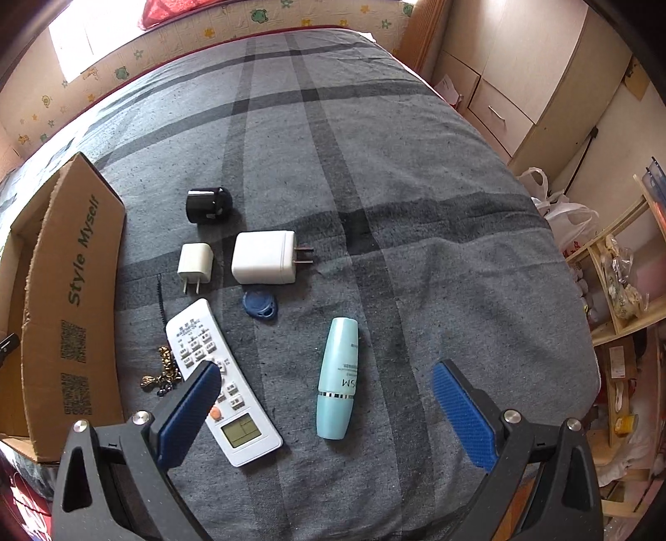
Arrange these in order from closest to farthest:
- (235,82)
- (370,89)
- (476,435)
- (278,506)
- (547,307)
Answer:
(476,435), (278,506), (547,307), (370,89), (235,82)

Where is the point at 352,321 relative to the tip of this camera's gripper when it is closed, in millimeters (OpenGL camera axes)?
(16, 13, -55)

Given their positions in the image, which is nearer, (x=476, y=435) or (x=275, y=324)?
(x=476, y=435)

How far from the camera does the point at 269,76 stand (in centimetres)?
37.4

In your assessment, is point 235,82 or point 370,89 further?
point 235,82

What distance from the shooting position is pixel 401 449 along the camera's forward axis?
0.157 meters

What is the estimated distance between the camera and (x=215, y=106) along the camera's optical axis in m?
0.332

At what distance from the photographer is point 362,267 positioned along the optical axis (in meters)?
0.212

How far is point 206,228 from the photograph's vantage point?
0.234m

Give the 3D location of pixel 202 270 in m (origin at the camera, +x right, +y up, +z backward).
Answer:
(-0.107, 0.016, -0.199)

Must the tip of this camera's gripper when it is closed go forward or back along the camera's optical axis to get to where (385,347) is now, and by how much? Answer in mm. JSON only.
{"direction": "forward", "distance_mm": 58}

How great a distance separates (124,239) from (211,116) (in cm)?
24.8

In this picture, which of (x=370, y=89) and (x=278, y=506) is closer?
(x=278, y=506)

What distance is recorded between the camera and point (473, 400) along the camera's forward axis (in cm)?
7.6

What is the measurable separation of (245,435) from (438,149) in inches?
14.34

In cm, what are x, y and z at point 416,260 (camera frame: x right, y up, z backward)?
(7.6, 2.5, -21.3)

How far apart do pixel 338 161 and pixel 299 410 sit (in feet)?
0.824

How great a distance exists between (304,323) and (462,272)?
0.143 metres

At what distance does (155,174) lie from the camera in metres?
0.274

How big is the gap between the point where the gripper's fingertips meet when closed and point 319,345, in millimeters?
64

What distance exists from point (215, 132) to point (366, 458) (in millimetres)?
427

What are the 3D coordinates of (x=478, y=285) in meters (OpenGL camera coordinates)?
(0.131, 0.003, -0.198)

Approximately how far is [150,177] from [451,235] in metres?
0.387

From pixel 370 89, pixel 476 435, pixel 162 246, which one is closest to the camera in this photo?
pixel 476 435

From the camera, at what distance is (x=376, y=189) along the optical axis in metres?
0.246

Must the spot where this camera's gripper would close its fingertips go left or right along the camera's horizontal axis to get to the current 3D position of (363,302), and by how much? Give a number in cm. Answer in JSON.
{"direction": "right", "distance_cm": 2.6}

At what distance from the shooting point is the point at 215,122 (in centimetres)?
31.1
